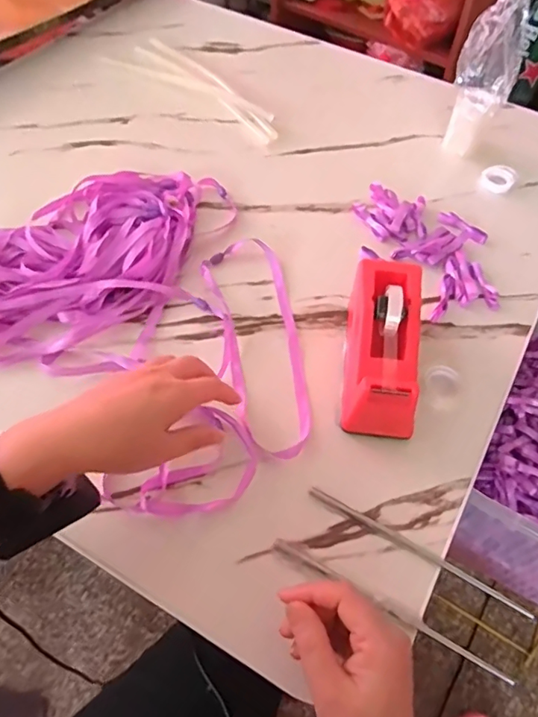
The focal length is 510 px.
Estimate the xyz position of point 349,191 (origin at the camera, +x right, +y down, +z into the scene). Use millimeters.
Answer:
(109, -222, 684)

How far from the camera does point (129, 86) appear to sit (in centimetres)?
74.2

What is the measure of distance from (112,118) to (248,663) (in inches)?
26.27

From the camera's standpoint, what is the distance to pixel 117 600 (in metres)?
1.021

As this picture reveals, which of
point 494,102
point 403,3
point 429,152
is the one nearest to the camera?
point 494,102

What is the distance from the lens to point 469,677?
936 millimetres

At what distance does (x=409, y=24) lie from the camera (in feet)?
4.750

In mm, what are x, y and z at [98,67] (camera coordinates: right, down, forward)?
(-245, -421, 764)

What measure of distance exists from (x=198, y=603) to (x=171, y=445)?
0.158 m

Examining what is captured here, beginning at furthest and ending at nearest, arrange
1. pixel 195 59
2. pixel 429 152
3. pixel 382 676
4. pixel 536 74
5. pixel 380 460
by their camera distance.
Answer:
pixel 536 74
pixel 195 59
pixel 429 152
pixel 380 460
pixel 382 676

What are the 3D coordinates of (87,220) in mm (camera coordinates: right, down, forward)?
(-191, -145, 554)

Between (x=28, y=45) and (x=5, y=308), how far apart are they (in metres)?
0.502

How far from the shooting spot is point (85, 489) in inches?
13.75

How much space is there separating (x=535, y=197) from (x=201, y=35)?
0.581 m

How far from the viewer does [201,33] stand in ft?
2.759

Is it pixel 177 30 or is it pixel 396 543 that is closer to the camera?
pixel 396 543

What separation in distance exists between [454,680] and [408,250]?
84.6 centimetres

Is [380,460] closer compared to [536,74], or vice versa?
[380,460]

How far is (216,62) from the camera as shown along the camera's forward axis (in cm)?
81.2

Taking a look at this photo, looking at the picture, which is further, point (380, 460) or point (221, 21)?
point (221, 21)

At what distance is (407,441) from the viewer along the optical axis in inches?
17.41

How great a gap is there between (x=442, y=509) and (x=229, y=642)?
0.204m

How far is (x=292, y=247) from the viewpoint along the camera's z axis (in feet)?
1.869
